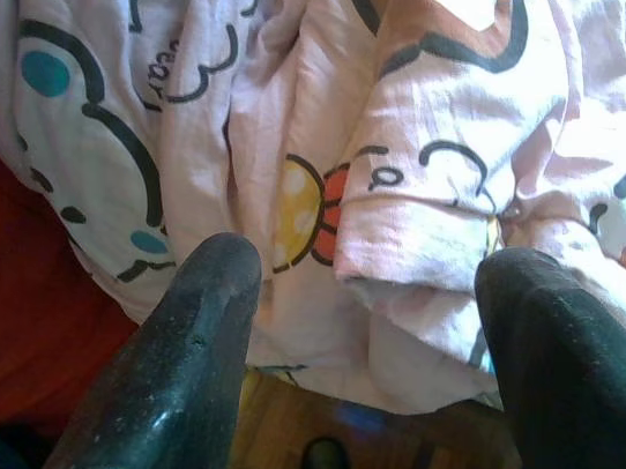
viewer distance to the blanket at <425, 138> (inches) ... 7.9
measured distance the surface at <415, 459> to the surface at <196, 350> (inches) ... 27.7
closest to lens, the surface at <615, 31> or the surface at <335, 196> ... surface at <335, 196>
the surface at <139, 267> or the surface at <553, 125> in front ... surface at <553, 125>
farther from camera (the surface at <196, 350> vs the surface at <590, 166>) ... surface at <590, 166>
